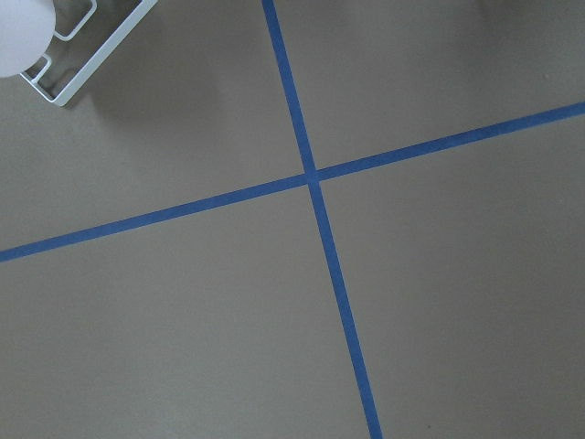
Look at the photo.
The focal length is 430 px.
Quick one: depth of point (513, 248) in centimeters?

34.9

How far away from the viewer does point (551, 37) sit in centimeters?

34.4

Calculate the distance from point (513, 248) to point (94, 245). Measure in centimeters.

35.9

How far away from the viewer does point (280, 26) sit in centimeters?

36.3

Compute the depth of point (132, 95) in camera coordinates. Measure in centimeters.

37.5

